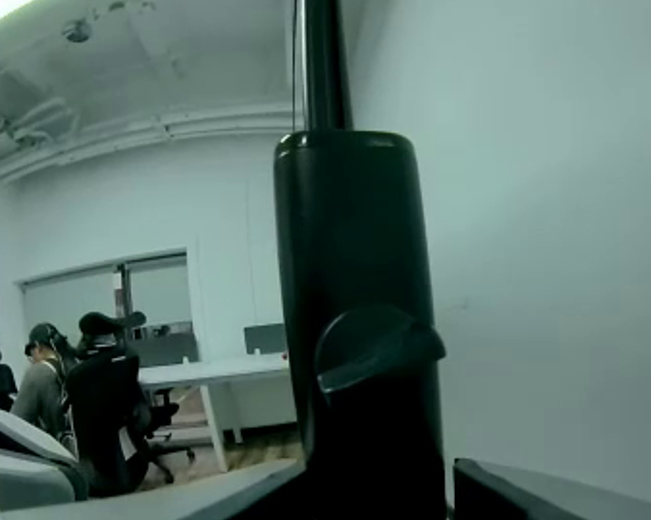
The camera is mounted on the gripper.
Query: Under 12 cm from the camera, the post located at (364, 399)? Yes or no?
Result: Yes
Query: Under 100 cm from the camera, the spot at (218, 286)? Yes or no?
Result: No
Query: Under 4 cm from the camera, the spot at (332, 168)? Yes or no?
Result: No
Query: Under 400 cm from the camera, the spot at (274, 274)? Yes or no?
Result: Yes
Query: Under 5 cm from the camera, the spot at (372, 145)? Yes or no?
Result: No
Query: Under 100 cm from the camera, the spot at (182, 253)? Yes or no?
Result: No
